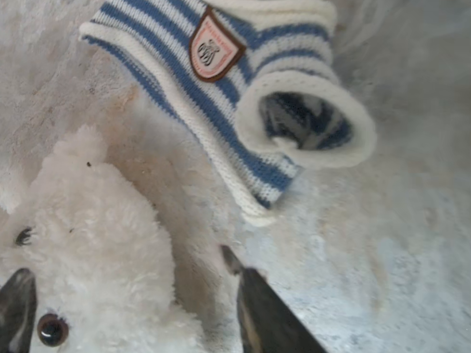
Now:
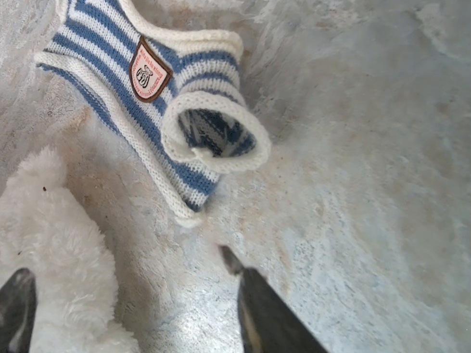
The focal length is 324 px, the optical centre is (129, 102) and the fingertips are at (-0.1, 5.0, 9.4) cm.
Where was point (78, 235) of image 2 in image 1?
[133, 209]
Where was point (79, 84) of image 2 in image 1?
[127, 60]
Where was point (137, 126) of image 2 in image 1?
[197, 109]
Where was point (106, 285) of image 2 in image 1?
[166, 263]
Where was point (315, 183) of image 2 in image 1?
[426, 187]
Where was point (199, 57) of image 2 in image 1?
[285, 31]
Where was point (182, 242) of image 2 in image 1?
[245, 240]
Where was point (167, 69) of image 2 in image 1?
[238, 44]
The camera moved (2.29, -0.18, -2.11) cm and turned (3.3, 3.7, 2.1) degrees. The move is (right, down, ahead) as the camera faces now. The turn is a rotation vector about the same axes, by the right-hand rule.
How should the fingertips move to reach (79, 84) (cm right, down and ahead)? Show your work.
In image 1: (127, 60)
Lens distortion: small
Without the rotation = (127, 60) rotated by (-3.3, -3.7, -2.1) degrees = (105, 79)
Parallax in x = 105 - 79 = 26 px
Pixels from centre = 105 - 129 = -24 px
Depth = (focal length * move right - pixels from centre * move ahead) / parallax = (324 * 2.29 - (-24) * (-2.11)) / 26 = (741.96 - 50.64) / 26 = 691.32 / 26 = 26.6 cm
Right of the camera ~ -4.2 cm
Down from the camera ~ -1.3 cm
From the fingertips = (right, down, depth) - fingertips = (-4.2, -1.3, 26.6) - (-0.1, 5.0, 9.4) = (-4.1, -6.3, 17.2) cm
Between the fingers? no
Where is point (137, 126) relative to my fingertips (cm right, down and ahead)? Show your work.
In image 1: (197, 109)
Lens distortion: small
Without the rotation = (197, 109) rotated by (-3.3, -3.7, -2.1) degrees = (176, 125)
Parallax in x = 176 - 137 = 39 px
Pixels from centre = 176 - 129 = 47 px
Depth = (focal length * move right - pixels from centre * move ahead) / parallax = (324 * 2.29 - 47 * (-2.11)) / 39 = (741.96 - (-99.17)) / 39 = 841.13 / 39 = 21.6 cm
Right of the camera = (x - centre x) * depth / focal length = (137 - 129) * 21.6 / 324 = 0.5 cm
Down from the camera = (y - centre y) * depth / focal length = (126 - 102) * 21.6 / 324 = 1.6 cm
From the fingertips = (right, down, depth) - fingertips = (0.5, 1.6, 21.6) - (-0.1, 5.0, 9.4) = (0.6, -3.4, 12.2) cm
Between the fingers? no
